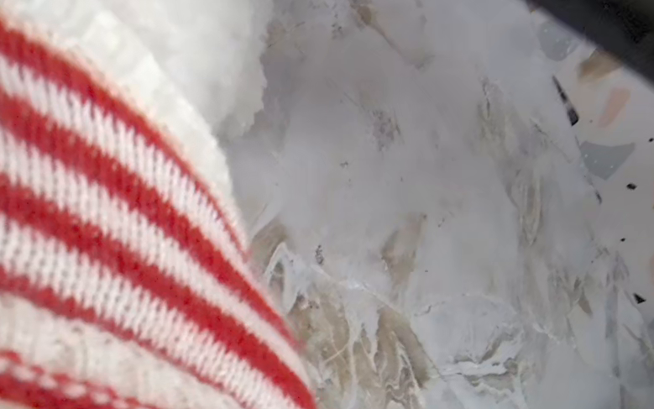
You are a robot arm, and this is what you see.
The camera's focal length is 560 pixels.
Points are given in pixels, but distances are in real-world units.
Input: Checking: how far is the spot at 468,258 from the spot at 596,348? Use a full sentence.
Output: Measured point to point, the spot at 468,258 and the spot at 596,348 are 0.165m apart.
Input: Checking: how far is the spot at 374,51 from the spot at 297,250? Use a full sentence.
Output: Measured point to point, the spot at 374,51 and the spot at 297,250 are 0.159m apart.
Input: Checking: how far is the spot at 421,143 from the spot at 98,253? Use a full sentence.
Output: Measured point to point, the spot at 421,143 and the spot at 98,253 are 0.325m apart.
Input: Is the spot at 468,258 at a shallower depth than the spot at 297,250? Return a boolean.
Output: false
